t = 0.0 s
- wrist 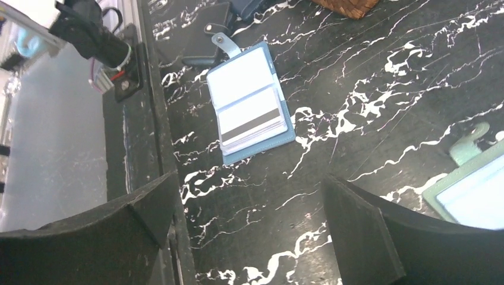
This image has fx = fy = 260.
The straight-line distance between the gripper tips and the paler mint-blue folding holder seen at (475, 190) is 0.203m.
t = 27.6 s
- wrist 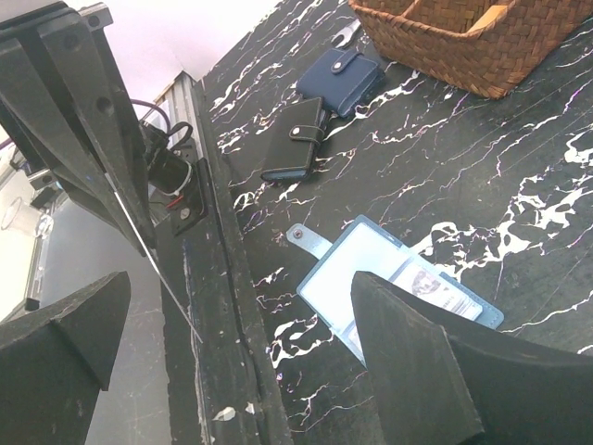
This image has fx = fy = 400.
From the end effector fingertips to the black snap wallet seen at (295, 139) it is 0.379m.
